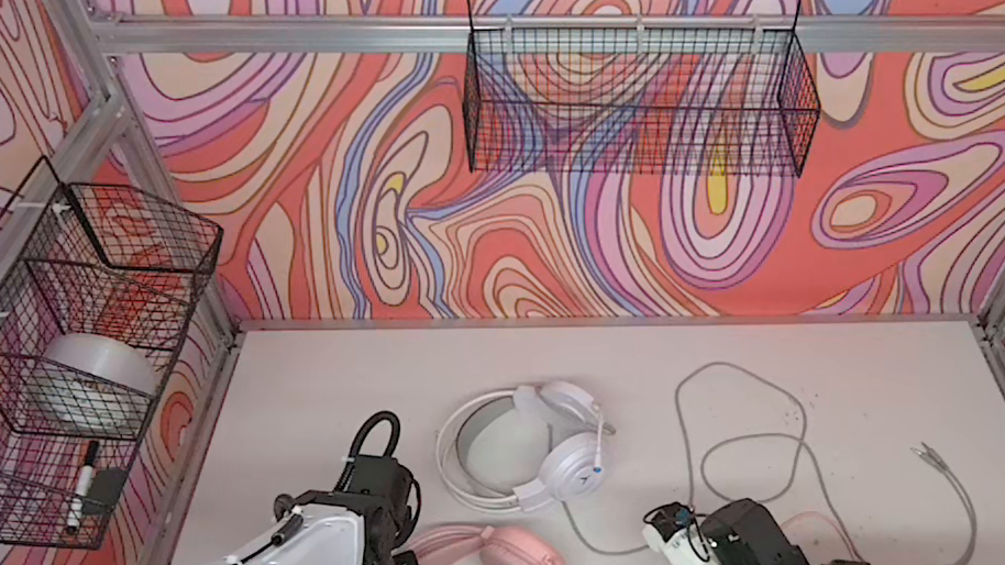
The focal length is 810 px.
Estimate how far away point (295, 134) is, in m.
1.040
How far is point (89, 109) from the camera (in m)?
0.939
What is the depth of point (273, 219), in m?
1.138
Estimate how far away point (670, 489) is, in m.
1.048
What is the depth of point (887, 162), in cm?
109.4
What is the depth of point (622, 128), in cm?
104.8
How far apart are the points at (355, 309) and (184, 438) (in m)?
0.311
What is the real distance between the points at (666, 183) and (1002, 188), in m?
0.470
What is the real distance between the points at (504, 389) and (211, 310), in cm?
48.5
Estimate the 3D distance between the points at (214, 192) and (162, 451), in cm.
35.9
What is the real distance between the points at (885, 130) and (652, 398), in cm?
47.0
